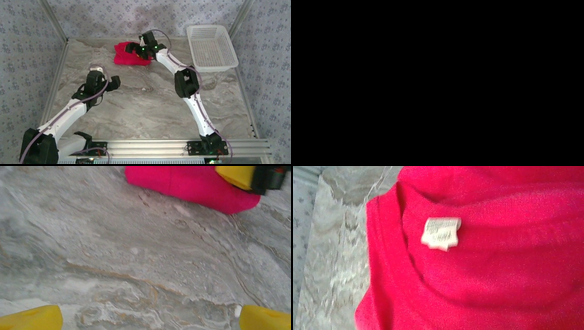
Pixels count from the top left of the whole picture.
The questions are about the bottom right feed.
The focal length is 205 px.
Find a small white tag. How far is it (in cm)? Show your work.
Pixel: (441, 232)
Opposite edges: (438, 248), (442, 217)
Span in the image = sqrt((442 - 438)**2 + (248 - 217)**2) = 31 px
Real span ~ 2.0 cm
Distance from the camera = focal length * real span / span in the image = 205 * 2.0 / 31 = 13.2 cm
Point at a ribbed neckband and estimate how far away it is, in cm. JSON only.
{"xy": [386, 247], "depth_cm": 17.8}
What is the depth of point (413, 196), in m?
0.173
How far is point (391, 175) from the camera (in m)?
0.256
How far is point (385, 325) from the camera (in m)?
0.156
